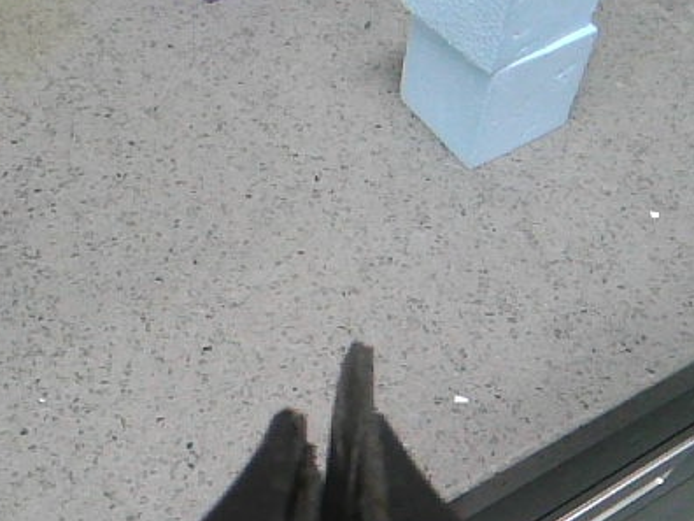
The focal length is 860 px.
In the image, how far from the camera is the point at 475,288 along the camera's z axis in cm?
36.7

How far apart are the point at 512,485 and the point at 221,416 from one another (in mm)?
119

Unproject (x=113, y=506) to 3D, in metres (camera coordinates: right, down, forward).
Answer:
(-0.082, 0.086, 0.301)

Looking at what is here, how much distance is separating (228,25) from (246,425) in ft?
0.780

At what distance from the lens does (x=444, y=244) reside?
1.250 ft

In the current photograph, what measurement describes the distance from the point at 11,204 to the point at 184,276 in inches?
3.46

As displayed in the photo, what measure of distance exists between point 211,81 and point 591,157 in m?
0.192

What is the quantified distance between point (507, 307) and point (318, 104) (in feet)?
0.477

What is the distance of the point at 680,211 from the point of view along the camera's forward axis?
0.401 m

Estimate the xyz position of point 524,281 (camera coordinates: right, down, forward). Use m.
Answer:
(0.077, 0.009, 0.371)

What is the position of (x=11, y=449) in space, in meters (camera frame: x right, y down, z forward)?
(-0.122, 0.069, 0.311)

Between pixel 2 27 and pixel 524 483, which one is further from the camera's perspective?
pixel 2 27

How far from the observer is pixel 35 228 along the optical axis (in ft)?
1.224

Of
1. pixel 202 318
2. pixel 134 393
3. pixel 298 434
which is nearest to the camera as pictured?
pixel 298 434

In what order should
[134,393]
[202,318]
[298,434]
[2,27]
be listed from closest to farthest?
[298,434] < [134,393] < [202,318] < [2,27]

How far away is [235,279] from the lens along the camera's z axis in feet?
1.190

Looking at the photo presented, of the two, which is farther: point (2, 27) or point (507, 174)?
point (2, 27)

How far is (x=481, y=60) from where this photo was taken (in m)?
0.366

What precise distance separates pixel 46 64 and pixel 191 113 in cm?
8.2

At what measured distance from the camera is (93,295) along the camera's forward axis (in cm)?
35.4

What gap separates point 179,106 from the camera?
42.5 cm

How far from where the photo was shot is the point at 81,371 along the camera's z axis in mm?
332

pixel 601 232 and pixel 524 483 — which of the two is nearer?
pixel 524 483
